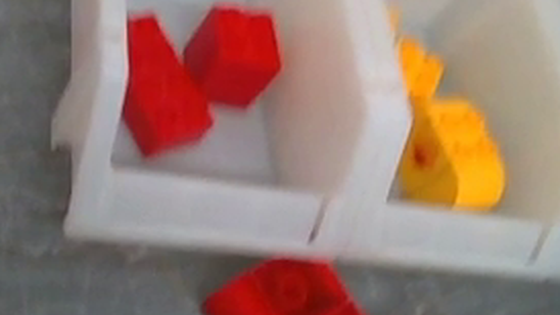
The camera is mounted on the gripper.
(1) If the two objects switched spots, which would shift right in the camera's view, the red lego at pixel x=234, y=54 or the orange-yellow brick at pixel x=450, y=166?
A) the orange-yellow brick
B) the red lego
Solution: B)
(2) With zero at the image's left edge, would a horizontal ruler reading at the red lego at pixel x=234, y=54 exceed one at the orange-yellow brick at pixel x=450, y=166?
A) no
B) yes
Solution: A)
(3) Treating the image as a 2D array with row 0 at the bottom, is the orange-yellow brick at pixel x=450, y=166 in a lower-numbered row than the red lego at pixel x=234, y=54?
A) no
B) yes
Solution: B)
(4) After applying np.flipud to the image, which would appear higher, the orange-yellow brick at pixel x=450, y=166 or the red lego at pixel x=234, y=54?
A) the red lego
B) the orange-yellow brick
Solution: B)
